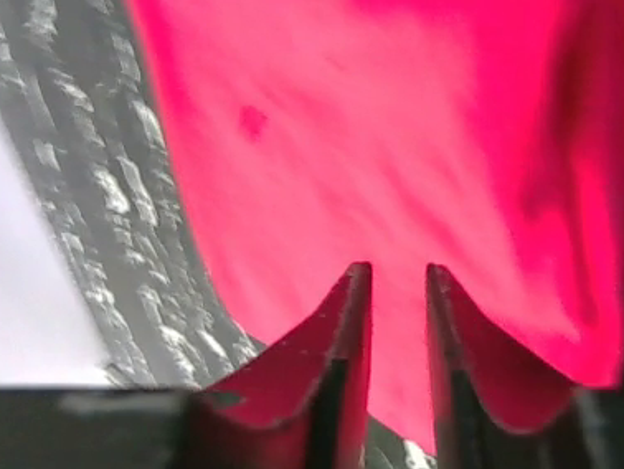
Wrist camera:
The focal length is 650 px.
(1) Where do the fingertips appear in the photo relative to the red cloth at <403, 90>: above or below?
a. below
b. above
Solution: a
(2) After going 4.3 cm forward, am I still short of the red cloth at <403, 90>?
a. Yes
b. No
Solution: a
